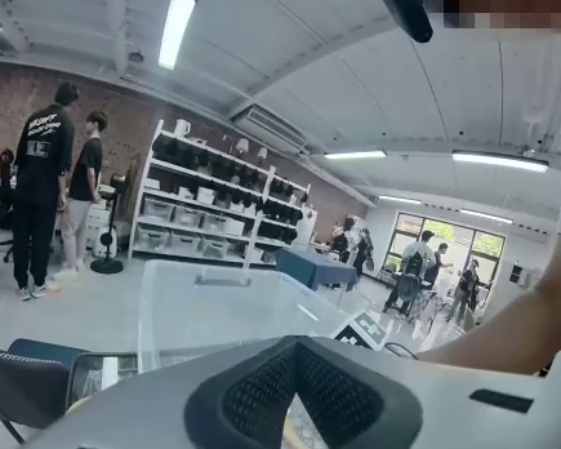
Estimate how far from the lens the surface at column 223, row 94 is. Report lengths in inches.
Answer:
around 120.6in
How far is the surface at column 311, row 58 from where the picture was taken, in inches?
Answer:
around 66.0in
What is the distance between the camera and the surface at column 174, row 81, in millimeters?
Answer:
around 2793mm
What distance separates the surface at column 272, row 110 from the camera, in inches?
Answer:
around 125.4in
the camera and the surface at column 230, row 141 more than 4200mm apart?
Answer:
nope
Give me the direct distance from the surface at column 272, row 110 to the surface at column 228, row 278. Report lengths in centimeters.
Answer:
around 341.1cm
